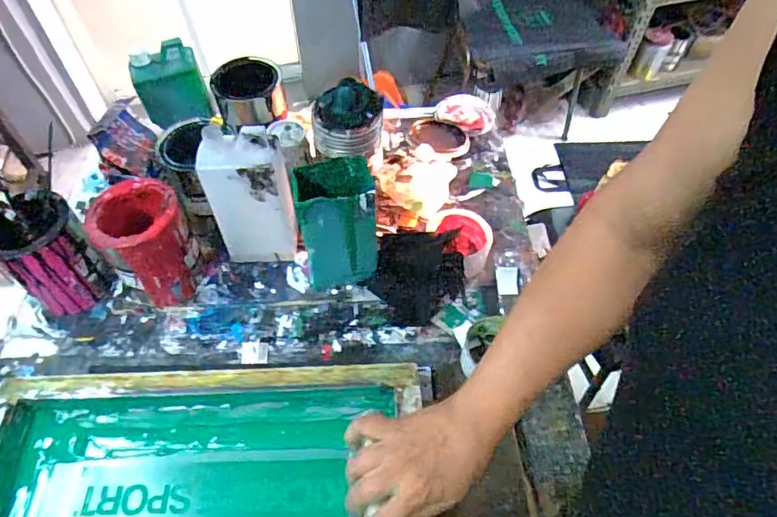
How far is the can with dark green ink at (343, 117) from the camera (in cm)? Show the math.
Edges: (347, 77), (347, 156)
Physical size ≈ 11.7 cm
Apparent size = 156 - 77 = 79 px
Focal length ≈ 510 px
Distance = focal length * physical size / apparent size = 510 * 11.7 / 79 = 75.5 cm
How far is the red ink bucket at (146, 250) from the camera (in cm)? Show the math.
Edges: (155, 179), (156, 306)
Physical size ≈ 17.0 cm
Apparent size = sqrt((156 - 155)^2 + (306 - 179)^2) = 127 px
Distance = focal length * physical size / apparent size = 510 * 17.0 / 127 = 68.3 cm
